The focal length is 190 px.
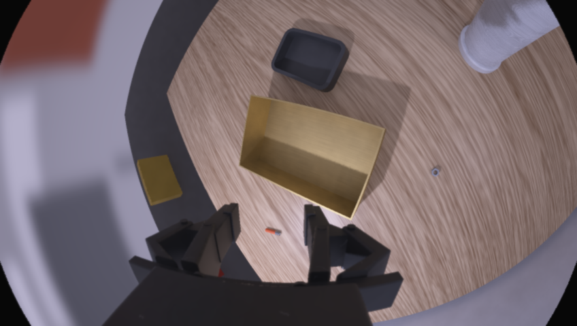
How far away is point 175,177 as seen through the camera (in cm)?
229.3

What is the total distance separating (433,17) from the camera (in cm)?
19.7

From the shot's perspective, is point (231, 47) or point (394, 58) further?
point (231, 47)

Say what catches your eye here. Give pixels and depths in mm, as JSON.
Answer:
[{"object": "nut", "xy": [435, 174], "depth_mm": 254}, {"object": "battery", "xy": [273, 231], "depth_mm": 459}, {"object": "tray", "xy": [310, 58], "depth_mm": 339}, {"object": "bin", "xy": [311, 152], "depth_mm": 375}]

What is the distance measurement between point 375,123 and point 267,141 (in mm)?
239

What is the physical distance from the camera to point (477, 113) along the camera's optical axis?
19.7 centimetres

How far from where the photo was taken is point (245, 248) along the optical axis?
550mm

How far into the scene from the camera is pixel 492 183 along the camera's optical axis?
0.194 m

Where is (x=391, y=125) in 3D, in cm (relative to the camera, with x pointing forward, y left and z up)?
(28.9, -17.7, 6.5)

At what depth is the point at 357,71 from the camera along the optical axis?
0.987ft

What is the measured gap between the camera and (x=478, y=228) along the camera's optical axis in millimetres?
213

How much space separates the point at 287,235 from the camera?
17.66 inches

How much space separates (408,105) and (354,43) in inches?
6.01

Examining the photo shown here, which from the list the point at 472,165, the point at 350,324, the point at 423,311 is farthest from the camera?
the point at 423,311

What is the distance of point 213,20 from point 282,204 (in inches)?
24.47

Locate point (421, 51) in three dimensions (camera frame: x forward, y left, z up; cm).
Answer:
(23.0, -23.0, 19.4)

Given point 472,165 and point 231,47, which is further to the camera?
point 231,47

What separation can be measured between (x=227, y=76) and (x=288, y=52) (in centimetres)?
19.9
